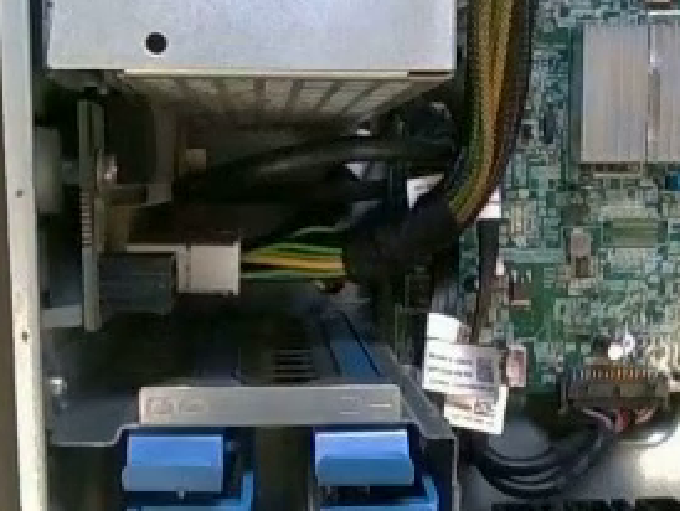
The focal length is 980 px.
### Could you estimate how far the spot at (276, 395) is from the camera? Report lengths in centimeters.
16.6cm

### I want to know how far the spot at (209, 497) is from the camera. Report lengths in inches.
6.6in

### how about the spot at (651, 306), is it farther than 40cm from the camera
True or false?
false

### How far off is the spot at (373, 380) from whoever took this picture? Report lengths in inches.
6.9in

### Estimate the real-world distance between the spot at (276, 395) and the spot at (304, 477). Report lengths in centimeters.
2.9cm

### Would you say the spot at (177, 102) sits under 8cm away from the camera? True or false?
false

